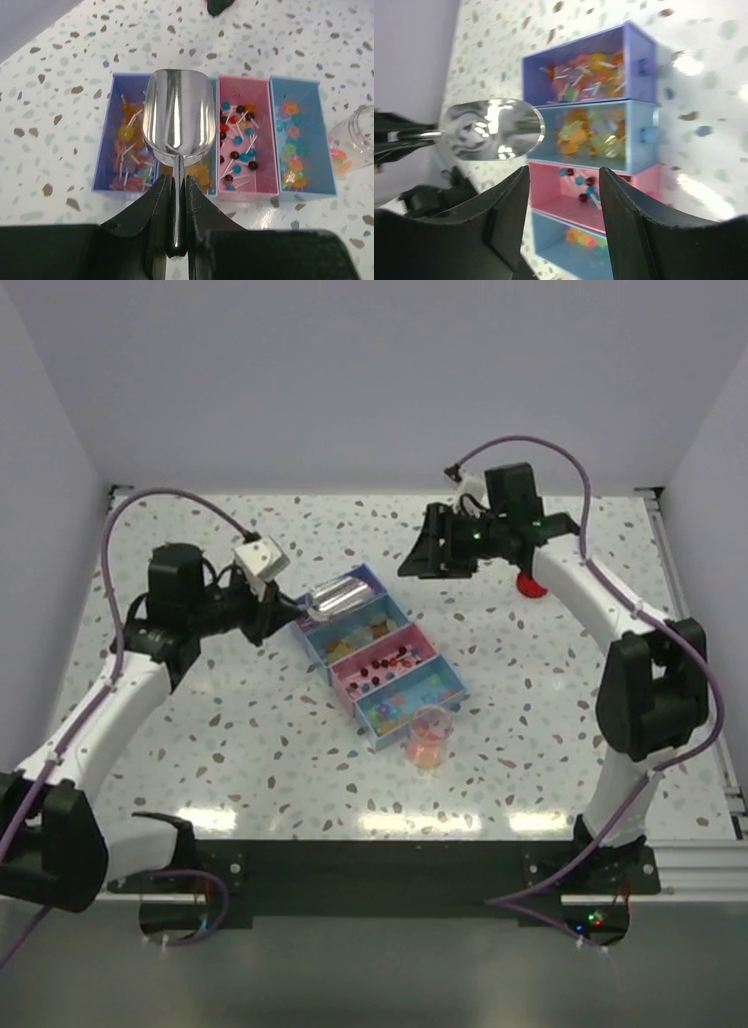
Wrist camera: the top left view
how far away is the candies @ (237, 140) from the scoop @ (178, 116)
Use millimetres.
216 mm
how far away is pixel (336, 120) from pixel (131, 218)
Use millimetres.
421 mm
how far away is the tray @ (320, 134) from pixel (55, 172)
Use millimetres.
389 mm
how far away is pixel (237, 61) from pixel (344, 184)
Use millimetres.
278 mm
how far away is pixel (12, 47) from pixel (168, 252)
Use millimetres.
515 mm
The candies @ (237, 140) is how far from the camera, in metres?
0.356 m
